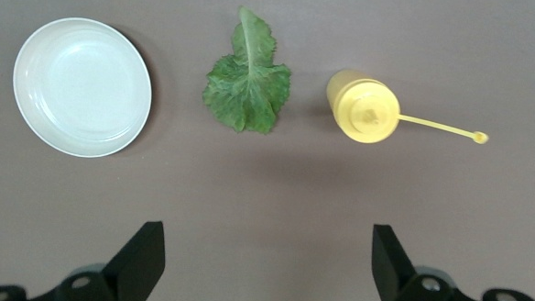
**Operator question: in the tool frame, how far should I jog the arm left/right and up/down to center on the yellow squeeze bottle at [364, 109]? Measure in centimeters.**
Move 7.9 cm to the right and 3.3 cm up.

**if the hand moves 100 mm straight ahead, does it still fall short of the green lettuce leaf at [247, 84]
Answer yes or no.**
yes

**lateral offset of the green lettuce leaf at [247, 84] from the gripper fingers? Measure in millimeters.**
Estimate: 52 mm to the left.

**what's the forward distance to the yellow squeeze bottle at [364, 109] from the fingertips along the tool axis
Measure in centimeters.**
That'd be 18.3 cm.

